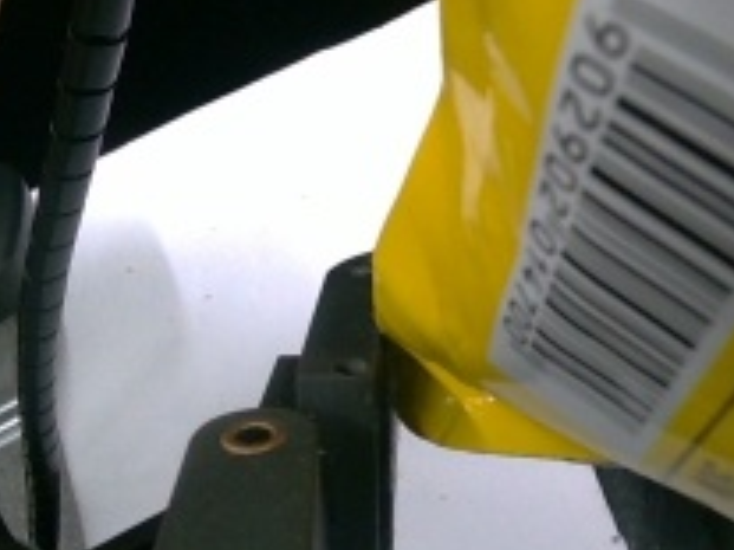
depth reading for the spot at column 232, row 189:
0.357 m.
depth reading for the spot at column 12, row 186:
0.277 m.
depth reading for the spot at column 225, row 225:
0.342 m.
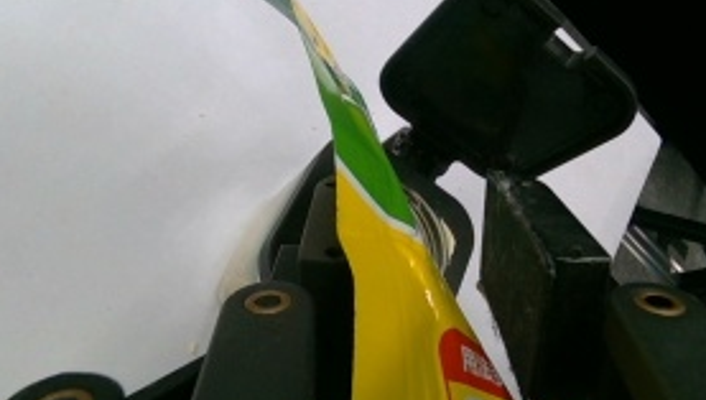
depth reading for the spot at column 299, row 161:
0.296 m.
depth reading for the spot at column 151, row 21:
0.283 m.
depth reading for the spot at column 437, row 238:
0.218 m.
